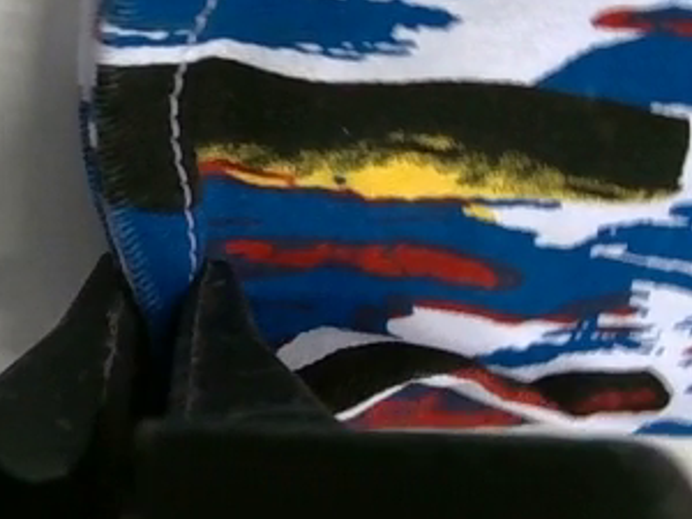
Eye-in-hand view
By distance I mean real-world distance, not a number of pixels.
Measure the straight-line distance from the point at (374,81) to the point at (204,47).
3.0 centimeters
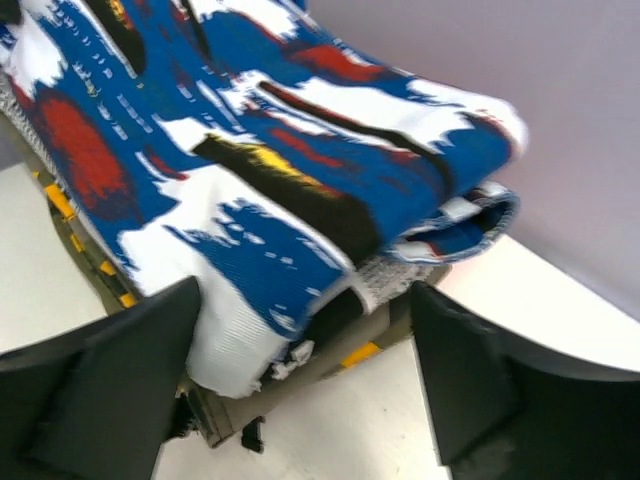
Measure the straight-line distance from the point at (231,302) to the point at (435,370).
7.5 centimeters
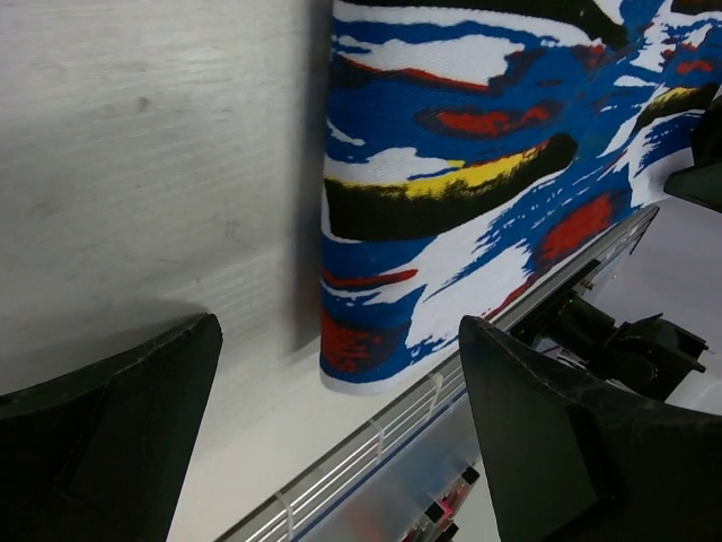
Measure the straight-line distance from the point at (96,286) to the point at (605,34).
18.1 centimeters
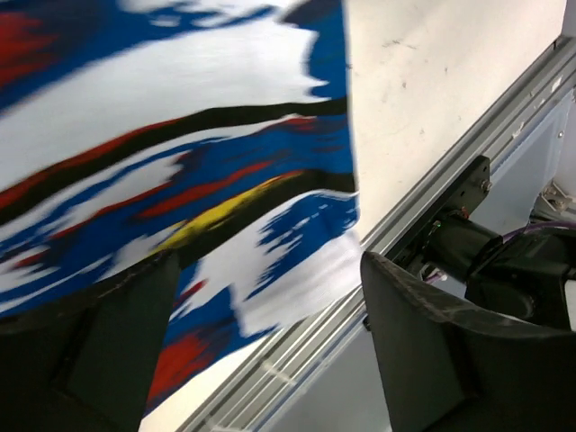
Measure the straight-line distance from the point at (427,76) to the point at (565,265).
18.1 centimeters
